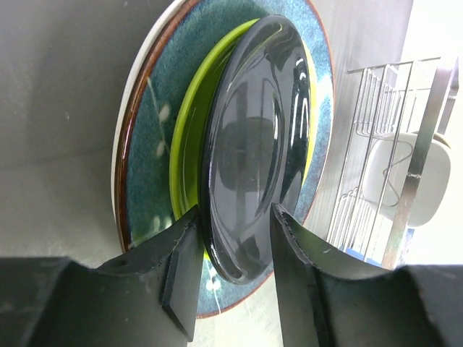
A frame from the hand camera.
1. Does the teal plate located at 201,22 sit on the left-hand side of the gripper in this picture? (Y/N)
Y
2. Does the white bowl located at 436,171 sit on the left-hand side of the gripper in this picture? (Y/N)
N
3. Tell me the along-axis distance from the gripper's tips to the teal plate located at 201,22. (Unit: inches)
1.8 in
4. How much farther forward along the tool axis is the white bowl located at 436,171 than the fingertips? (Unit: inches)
4.2 in
